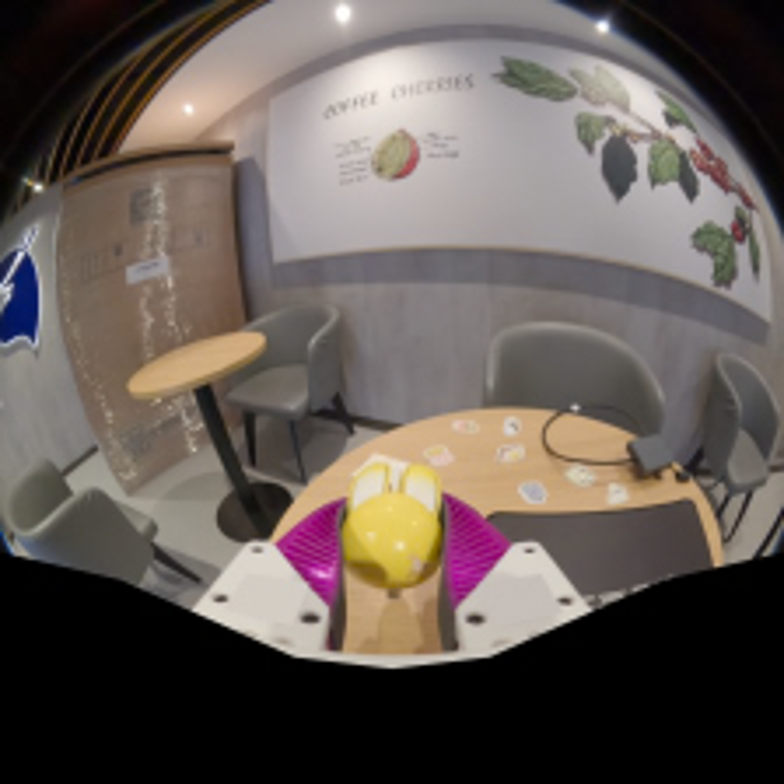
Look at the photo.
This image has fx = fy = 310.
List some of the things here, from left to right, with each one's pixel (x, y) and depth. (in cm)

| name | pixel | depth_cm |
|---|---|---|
| round wooden table | [246, 512] | 132.2 |
| gray chair | [295, 376] | 164.2 |
| round wooden table | [376, 624] | 19.5 |
| small sticker | [439, 456] | 39.3 |
| small sticker | [509, 453] | 38.6 |
| small sticker | [512, 425] | 44.4 |
| small sticker | [533, 491] | 31.5 |
| gray chair | [544, 365] | 100.5 |
| small sticker | [575, 474] | 32.8 |
| small sticker | [617, 495] | 27.9 |

